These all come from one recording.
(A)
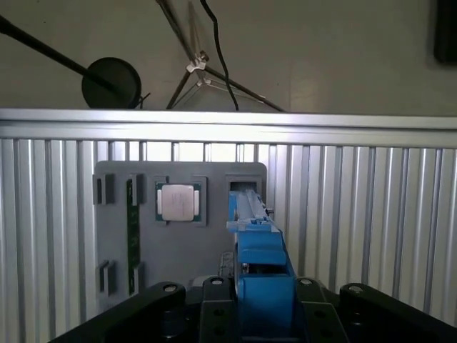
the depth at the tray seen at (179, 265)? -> 34.0 cm
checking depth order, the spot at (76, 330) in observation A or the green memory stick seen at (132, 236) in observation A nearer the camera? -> the spot at (76, 330) in observation A
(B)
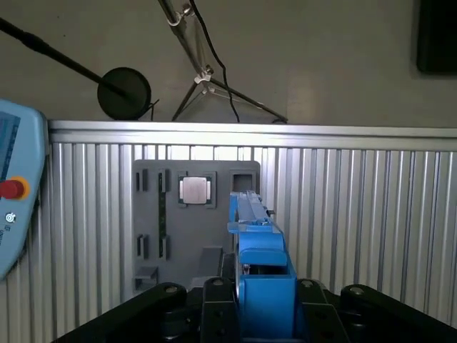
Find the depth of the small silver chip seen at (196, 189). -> 44.4 cm
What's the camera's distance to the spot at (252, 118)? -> 122.6 cm
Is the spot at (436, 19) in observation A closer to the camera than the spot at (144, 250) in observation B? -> no
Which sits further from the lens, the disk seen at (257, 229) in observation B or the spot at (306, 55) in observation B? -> the spot at (306, 55) in observation B
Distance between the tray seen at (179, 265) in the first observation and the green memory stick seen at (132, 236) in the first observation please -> 6.6 cm
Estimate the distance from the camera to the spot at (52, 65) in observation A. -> 112.6 cm
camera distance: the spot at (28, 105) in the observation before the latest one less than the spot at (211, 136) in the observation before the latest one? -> no
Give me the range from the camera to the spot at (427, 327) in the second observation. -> 8.5 cm
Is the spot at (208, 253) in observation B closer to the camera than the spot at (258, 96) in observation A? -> yes
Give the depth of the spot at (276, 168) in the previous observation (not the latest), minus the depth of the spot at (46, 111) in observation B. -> -91.4 cm
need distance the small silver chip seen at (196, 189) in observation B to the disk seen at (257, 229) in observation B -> 32.0 cm
